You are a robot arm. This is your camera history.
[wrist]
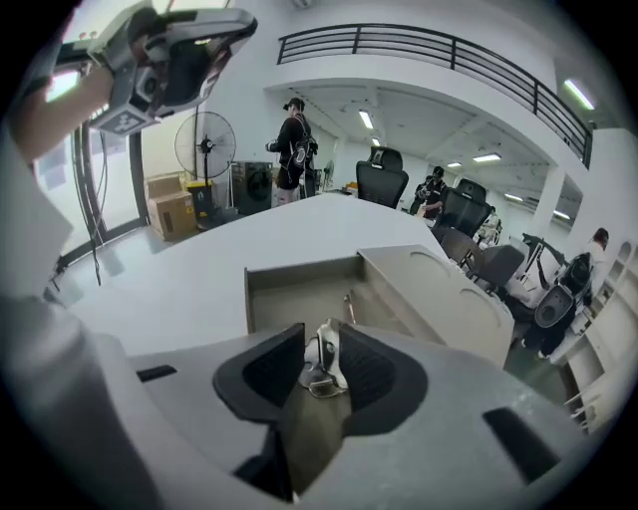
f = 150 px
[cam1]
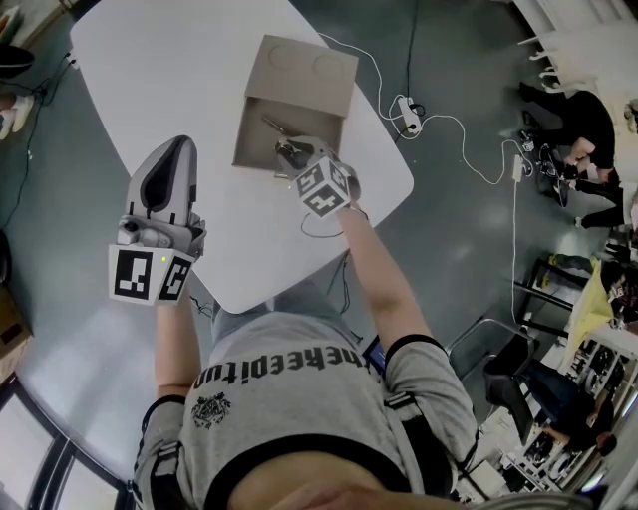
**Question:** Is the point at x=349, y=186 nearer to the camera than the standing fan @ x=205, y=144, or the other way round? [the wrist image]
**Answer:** The standing fan @ x=205, y=144.

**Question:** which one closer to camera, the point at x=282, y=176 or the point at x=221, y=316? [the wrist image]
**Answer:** The point at x=221, y=316.

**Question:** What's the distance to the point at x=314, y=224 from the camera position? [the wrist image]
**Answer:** 0.44 m.

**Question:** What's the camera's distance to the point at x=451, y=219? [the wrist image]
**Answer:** 1.25 m.

